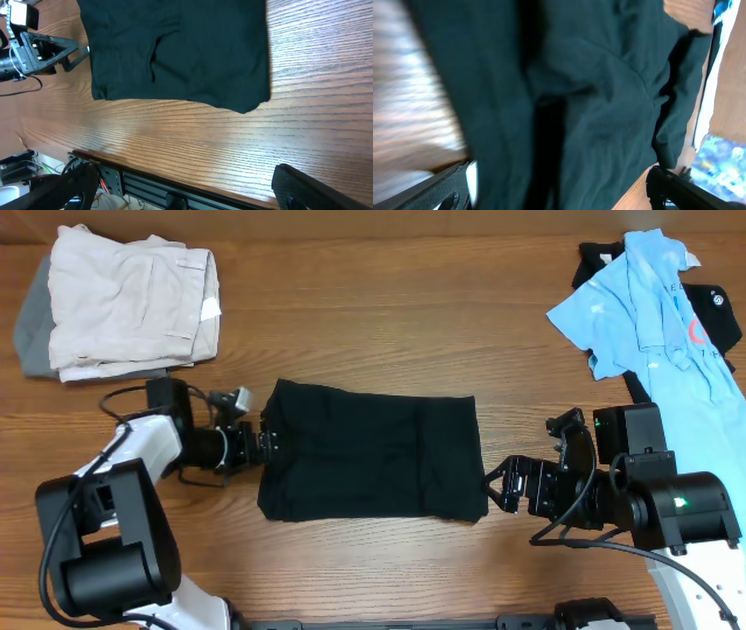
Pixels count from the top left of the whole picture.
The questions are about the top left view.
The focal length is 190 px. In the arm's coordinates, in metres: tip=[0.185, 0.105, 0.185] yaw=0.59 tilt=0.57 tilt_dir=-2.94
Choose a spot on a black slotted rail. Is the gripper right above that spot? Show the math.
Black slotted rail: pixel (168, 185)
Going straight down, the gripper lands at: (257, 103)
Gap right in the picture ≈ -0.147 m
Gap up in the picture ≈ -0.177 m
Picture right, in the arm's axes = (cos(yaw), sin(yaw)) = (cos(0.59), sin(0.59)) = (0.831, 0.556)
Picture up, in the arm's axes = (-sin(yaw), cos(yaw)) = (-0.556, 0.831)
Move = gap right * picture right + gap up * picture up = -0.147 * (0.831, 0.556) + (-0.177) * (-0.556, 0.831) = (-0.024, -0.229) m
Target = tip + move = (0.185, 0.105) + (-0.024, -0.229) = (0.161, -0.124) m
Length of the move = sqrt((-0.024)^2 + (-0.229)^2) = 0.230 m
Lined up (within 0.02 m)? 0.230 >= 0.02, so no
